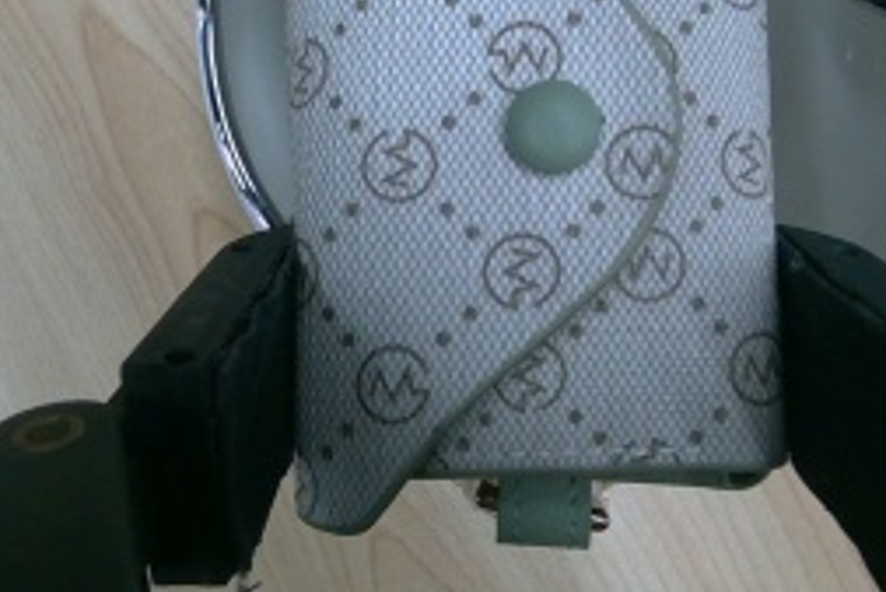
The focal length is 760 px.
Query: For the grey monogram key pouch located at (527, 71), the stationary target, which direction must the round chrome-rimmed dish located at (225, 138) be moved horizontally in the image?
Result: right
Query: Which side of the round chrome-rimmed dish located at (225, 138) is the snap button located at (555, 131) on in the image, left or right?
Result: right
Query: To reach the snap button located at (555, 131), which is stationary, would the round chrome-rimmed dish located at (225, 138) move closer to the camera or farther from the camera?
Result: closer
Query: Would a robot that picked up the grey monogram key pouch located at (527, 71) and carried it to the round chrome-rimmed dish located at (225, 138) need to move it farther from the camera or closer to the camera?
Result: farther
